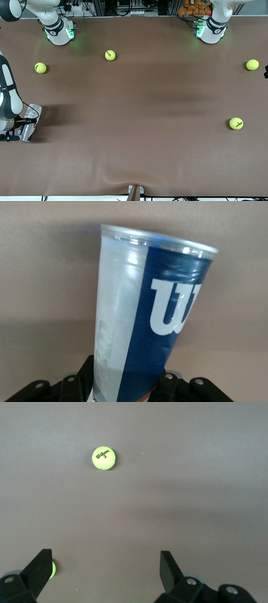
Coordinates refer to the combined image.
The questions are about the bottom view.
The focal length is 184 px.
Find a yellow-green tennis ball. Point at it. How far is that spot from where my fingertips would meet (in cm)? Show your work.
Where the fingertips would meet: pixel (106, 560), depth ≈ 16.4 cm
Yellow-green tennis ball: pixel (103, 458), depth ≈ 51.7 cm
Forward = object depth − fingertip depth = 51.7 − 16.4 = 35.3 cm
Right of the fingertips ≈ -2.9 cm
Down from the fingertips ≈ -15.7 cm
Total distance = √(forward² + right² + down²) = √(35.3² + (-2.9)² + (-15.7)²) = 38.7 cm
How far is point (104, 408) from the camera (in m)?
0.554
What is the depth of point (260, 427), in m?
0.554
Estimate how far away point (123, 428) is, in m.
0.562
